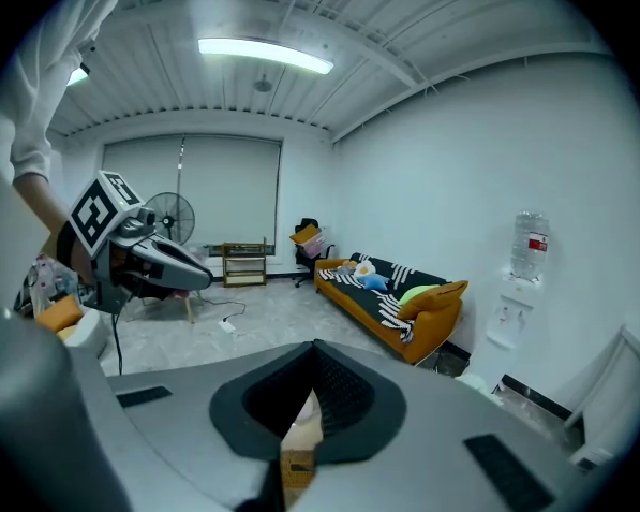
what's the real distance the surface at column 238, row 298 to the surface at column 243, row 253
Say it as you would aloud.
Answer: eighty-four centimetres
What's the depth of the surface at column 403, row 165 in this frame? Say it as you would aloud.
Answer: one hundred seventy centimetres
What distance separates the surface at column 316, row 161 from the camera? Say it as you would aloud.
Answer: two hundred eighty-one centimetres
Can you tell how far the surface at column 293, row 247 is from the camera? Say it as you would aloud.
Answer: two hundred ninety-five centimetres
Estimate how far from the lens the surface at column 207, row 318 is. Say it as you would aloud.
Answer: one hundred forty-eight centimetres
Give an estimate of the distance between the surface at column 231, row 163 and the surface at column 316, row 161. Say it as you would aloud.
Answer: one hundred fifty-five centimetres
